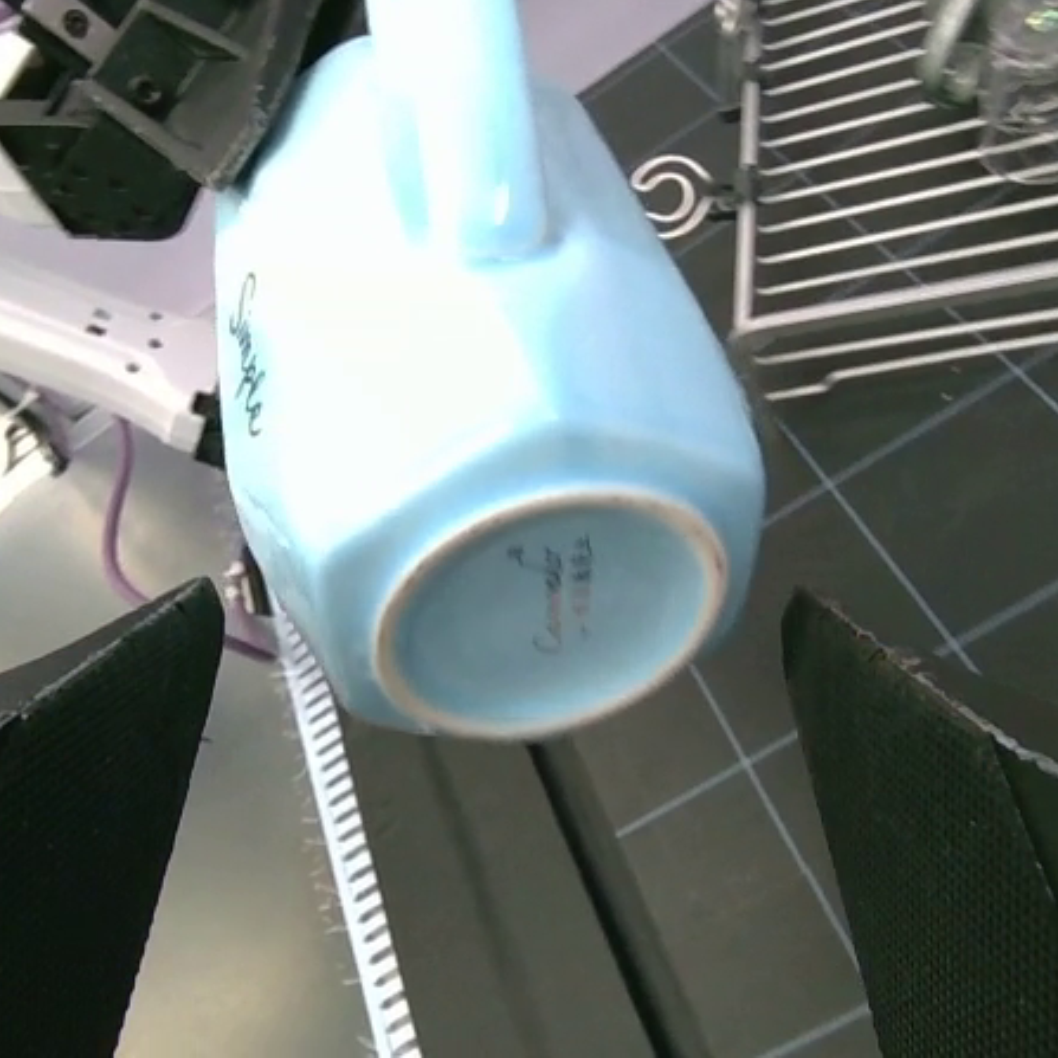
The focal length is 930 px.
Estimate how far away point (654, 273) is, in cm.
12.7
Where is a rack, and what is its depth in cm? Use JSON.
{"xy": [888, 254], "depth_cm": 53.2}
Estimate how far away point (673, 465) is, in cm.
10.9
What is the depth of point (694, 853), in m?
0.421
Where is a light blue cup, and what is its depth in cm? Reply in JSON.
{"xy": [495, 455], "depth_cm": 10.3}
